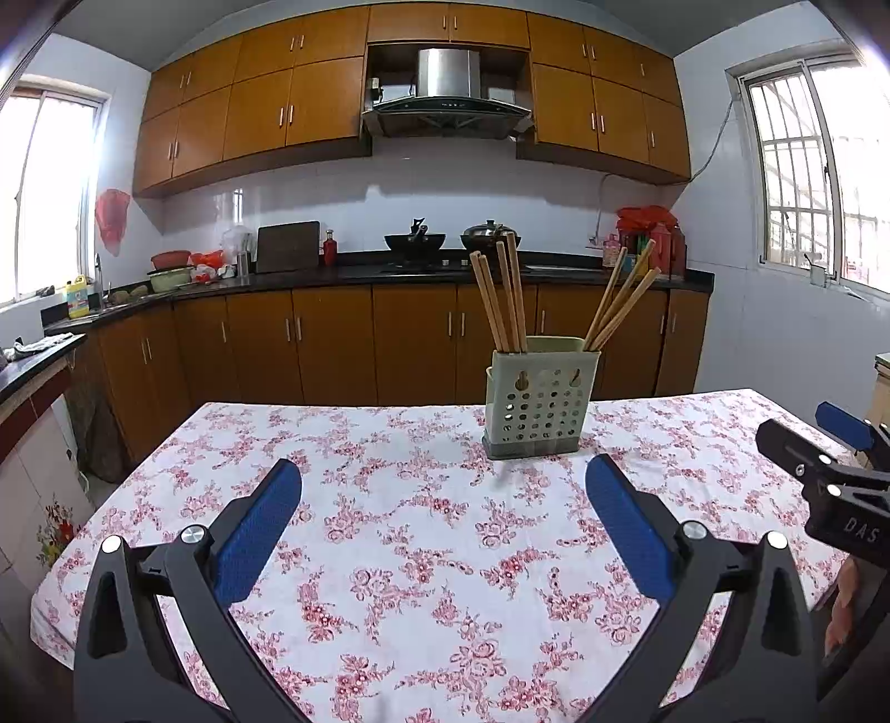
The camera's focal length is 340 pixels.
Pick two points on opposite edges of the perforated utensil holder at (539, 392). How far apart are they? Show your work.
Physical span ~ 15.6 cm
Opposite edges: (538, 455), (544, 336)
Span in the image = sqrt((544 - 538)**2 + (455 - 336)**2) = 119 px
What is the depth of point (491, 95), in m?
1.68
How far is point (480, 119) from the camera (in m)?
1.49
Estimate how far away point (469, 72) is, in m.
1.38
